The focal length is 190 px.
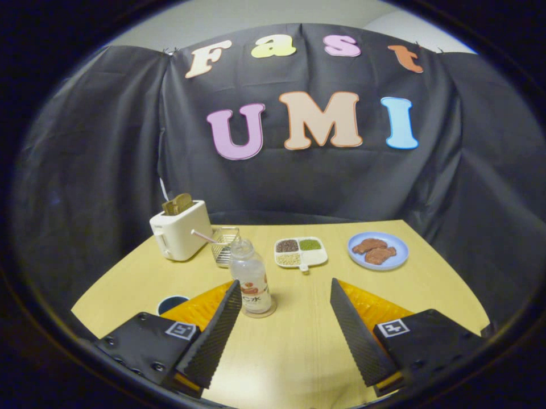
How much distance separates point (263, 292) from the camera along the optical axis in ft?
1.020

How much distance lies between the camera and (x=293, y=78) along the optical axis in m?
0.704

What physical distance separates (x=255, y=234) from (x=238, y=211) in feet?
1.011

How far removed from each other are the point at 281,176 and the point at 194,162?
0.513 m

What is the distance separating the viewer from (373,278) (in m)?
0.406

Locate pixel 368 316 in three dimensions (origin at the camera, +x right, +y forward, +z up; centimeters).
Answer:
(5.4, 7.8, -7.4)

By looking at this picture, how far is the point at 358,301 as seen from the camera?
0.318 ft

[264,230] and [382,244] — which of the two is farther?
[264,230]

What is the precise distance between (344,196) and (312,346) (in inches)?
29.04

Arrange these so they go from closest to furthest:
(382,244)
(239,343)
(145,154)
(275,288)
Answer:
1. (239,343)
2. (275,288)
3. (382,244)
4. (145,154)

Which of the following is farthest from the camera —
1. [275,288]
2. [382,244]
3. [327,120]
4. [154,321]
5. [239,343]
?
[327,120]

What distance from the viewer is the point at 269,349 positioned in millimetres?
237

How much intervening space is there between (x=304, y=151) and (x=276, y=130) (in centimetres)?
17.8

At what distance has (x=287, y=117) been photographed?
782mm

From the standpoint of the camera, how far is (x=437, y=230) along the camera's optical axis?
0.693 m

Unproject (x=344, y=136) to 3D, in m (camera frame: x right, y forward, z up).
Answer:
(0.314, 0.747, 0.357)

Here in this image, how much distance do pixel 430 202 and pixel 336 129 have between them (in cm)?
61.1

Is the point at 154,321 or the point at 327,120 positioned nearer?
the point at 154,321

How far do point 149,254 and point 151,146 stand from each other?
0.745 m

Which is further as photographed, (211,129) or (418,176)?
(211,129)

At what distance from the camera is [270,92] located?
0.755 metres

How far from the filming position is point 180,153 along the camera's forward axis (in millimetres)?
964

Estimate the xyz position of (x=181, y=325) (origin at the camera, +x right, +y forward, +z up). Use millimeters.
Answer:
(-49, 66, -69)
